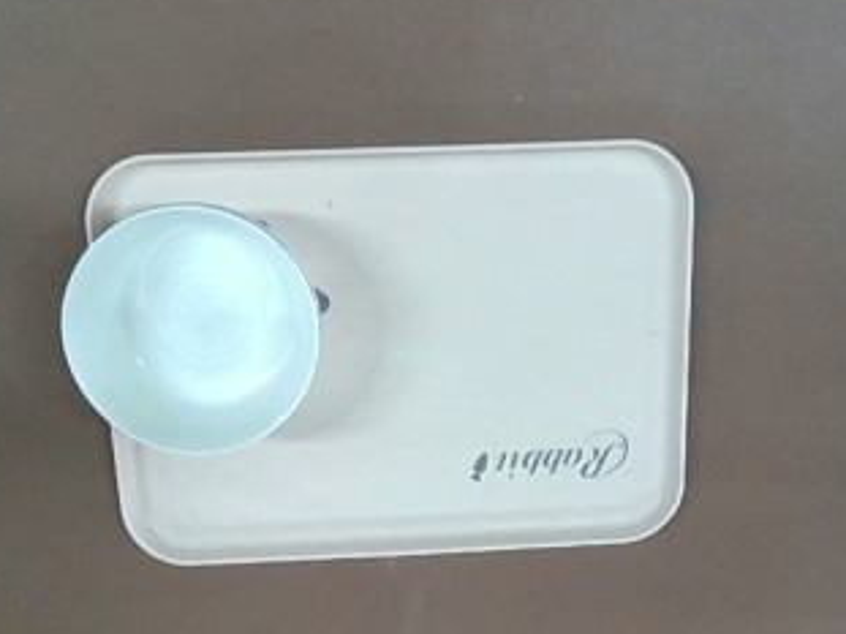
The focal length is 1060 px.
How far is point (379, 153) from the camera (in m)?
0.530
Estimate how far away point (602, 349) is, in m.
0.565
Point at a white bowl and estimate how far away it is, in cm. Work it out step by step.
Pixel: (189, 317)
Edge pixels: (63, 329), (316, 329)
Span in the image = 316 − 63 = 253 px
Real span ≈ 11.7 cm
Depth = focal length × real span ÷ span in the image = 1060 × 11.7 ÷ 253 = 49.0 cm
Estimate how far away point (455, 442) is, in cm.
57.5
